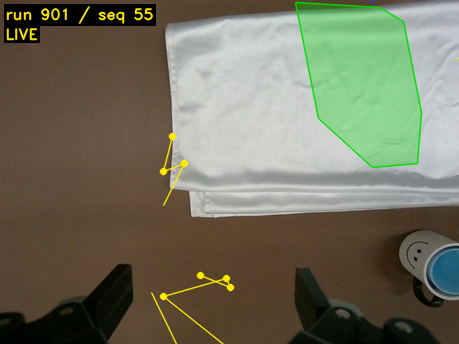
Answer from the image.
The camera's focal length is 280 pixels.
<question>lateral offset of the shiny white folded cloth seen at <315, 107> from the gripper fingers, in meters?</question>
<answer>Measured sideways from the fingers, the position of the shiny white folded cloth seen at <315, 107> is 0.161 meters to the right.</answer>
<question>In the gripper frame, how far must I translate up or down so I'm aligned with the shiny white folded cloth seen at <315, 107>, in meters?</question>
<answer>In the gripper frame, the vertical correction needed to align with the shiny white folded cloth seen at <315, 107> is 0.154 meters up.</answer>
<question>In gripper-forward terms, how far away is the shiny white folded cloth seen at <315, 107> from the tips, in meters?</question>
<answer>Along the gripper's pointing direction, the shiny white folded cloth seen at <315, 107> lies ahead of the fingertips by 0.355 meters.</answer>
